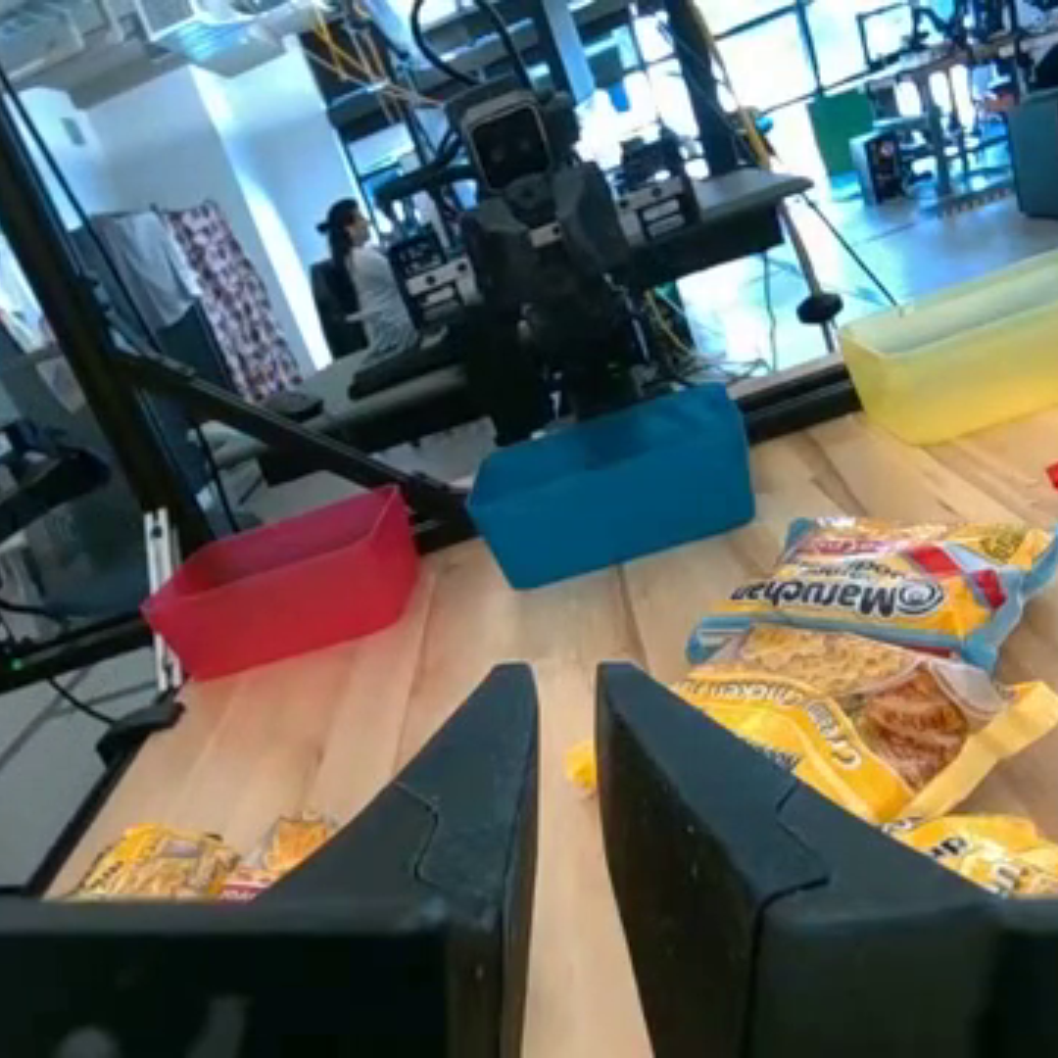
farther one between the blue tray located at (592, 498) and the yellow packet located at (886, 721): blue tray
